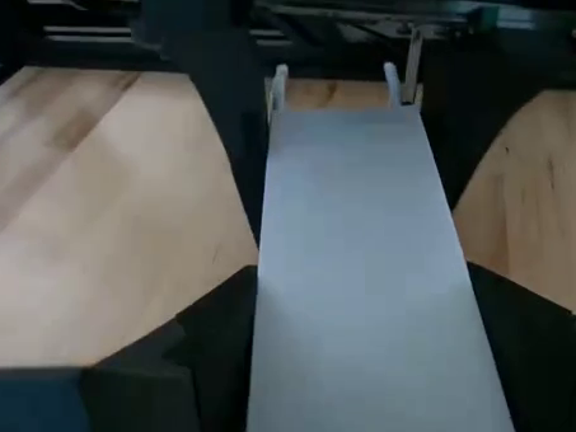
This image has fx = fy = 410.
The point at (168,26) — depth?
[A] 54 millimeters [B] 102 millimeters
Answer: B
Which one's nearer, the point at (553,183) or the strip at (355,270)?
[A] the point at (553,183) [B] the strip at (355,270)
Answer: B
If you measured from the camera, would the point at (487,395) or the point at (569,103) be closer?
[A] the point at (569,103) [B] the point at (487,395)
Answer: B
